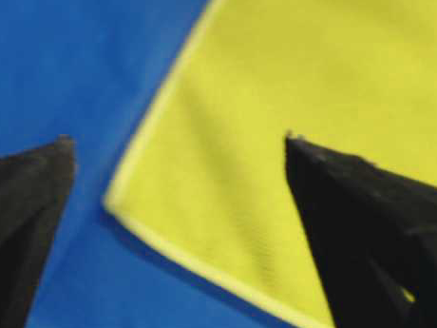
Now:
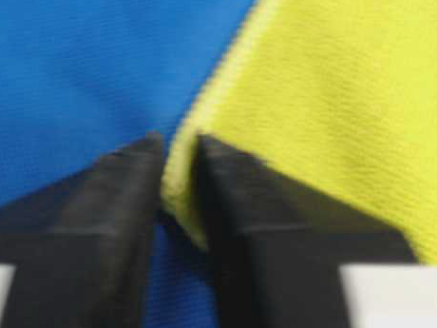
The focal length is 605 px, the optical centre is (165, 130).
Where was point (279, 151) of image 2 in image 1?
[167, 176]
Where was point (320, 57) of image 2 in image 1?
[190, 124]
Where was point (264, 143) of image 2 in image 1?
[158, 172]
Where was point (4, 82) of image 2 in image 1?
[7, 147]
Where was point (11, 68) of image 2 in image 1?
[11, 139]
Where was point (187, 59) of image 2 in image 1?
[114, 130]
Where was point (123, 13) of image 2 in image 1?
[76, 106]
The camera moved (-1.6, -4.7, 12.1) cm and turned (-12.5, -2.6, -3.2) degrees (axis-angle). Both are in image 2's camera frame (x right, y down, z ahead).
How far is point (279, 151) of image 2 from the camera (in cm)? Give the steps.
Match in image 1: (167, 176)
Lens distortion: small
With the camera's turn undone = (167, 176) rotated by (12.5, 2.6, 3.2) degrees = (196, 44)
Disparity in y = 44 - 151 = -107 px
Pixels from centre = 44 - 130 = -86 px
Depth = (focal length × move down - pixels from centre × move ahead) / disparity = (605 × (-4.7) - (-86) × 12.1) / (-107) = (-2843.5 - (-1040.6)) / (-107) = -1802.9 / (-107) = 16.8 cm
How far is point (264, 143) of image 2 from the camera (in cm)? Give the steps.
Match in image 1: (158, 172)
Lens distortion: small
With the camera's turn undone = (158, 172) rotated by (12.5, 2.6, 3.2) degrees = (187, 40)
Disparity in y = 40 - 143 = -103 px
Pixels from centre = 40 - 130 = -90 px
Depth = (focal length × move down - pixels from centre × move ahead) / disparity = (605 × (-4.7) - (-90) × 12.1) / (-103) = (-2843.5 - (-1089)) / (-103) = -1754.5 / (-103) = 17.0 cm
